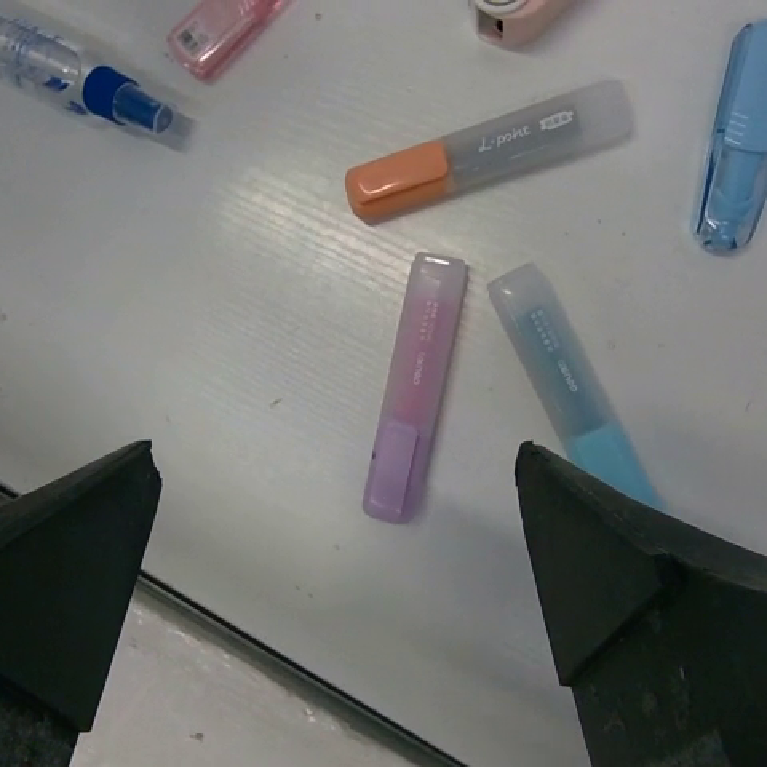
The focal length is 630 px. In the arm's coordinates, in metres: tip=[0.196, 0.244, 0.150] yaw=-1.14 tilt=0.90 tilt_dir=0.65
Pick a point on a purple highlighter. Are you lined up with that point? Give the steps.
Purple highlighter: pixel (413, 392)
Where the gripper would land, going straight down: (426, 424)
Error right in the image ~ -0.006 m
Error up in the image ~ 0.014 m
Image right, in the arm's axes = (cos(yaw), sin(yaw)) = (cos(-1.14), sin(-1.14)) = (0.418, -0.909)
Image up, in the arm's axes = (-sin(yaw), cos(yaw)) = (0.909, 0.418)
Move = error right * image right + error up * image up = -0.006 * (0.418, -0.909) + 0.014 * (0.909, 0.418) = (0.010, 0.011) m
New position = tip + move = (0.196, 0.244) + (0.010, 0.011) = (0.206, 0.255) m
Distance to move = sqrt(0.010**2 + 0.011**2) = 0.015 m
Lined up (within 0.02 m)? 0.015 < 0.02, so yes
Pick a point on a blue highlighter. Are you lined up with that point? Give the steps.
Blue highlighter: pixel (569, 384)
Where the gripper would land, going straight down: (426, 424)
Error right in the image ~ 0.058 m
Error up in the image ~ 0.016 m
Image right, in the arm's axes = (cos(yaw), sin(yaw)) = (cos(-1.14), sin(-1.14)) = (0.418, -0.909)
Image up, in the arm's axes = (-sin(yaw), cos(yaw)) = (0.909, 0.418)
Move = error right * image right + error up * image up = 0.058 * (0.418, -0.909) + 0.016 * (0.909, 0.418) = (0.039, -0.046) m
New position = tip + move = (0.196, 0.244) + (0.039, -0.046) = (0.235, 0.198) m
Distance to move = sqrt(0.039**2 + (-0.046)**2) = 0.060 m
Lined up (within 0.02 m)? 0.060 >= 0.02, so no
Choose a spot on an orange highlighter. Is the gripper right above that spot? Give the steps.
Orange highlighter: pixel (489, 149)
Where the gripper would land, going straight down: (426, 424)
Error right in the image ~ 0.027 m
Error up in the image ~ 0.113 m
Image right, in the arm's axes = (cos(yaw), sin(yaw)) = (cos(-1.14), sin(-1.14)) = (0.418, -0.909)
Image up, in the arm's axes = (-sin(yaw), cos(yaw)) = (0.909, 0.418)
Move = error right * image right + error up * image up = 0.027 * (0.418, -0.909) + 0.113 * (0.909, 0.418) = (0.114, 0.023) m
New position = tip + move = (0.196, 0.244) + (0.114, 0.023) = (0.310, 0.267) m
Distance to move = sqrt(0.114**2 + 0.023**2) = 0.116 m
Lined up (within 0.02 m)? 0.116 >= 0.02, so no
